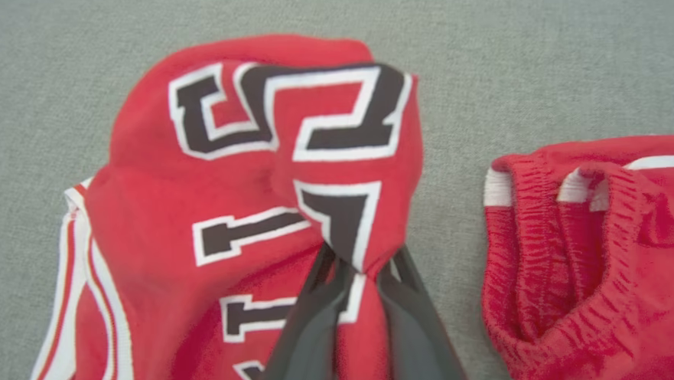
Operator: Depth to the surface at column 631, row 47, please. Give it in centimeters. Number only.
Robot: 23
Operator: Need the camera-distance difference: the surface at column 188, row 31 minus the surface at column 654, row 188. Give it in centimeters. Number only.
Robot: 12
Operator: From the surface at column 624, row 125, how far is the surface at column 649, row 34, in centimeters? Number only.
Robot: 8
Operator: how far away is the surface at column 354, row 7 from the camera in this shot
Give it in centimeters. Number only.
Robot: 26
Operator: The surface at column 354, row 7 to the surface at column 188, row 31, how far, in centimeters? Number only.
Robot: 12
